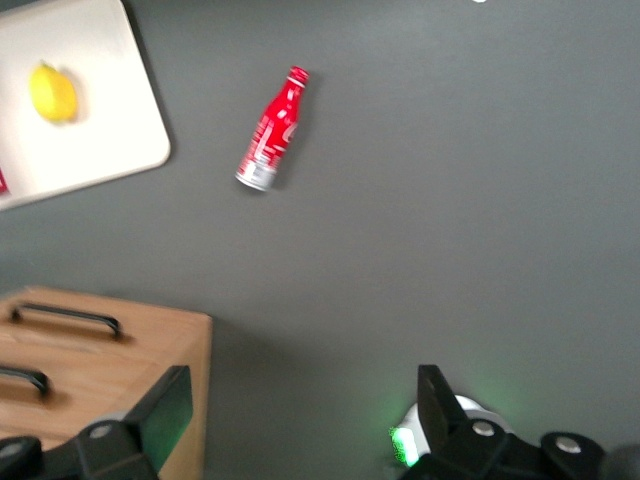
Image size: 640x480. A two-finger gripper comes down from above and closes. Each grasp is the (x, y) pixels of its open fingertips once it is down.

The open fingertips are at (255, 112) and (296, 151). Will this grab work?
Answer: Yes

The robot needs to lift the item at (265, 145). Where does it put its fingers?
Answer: [[256, 119], [298, 139]]

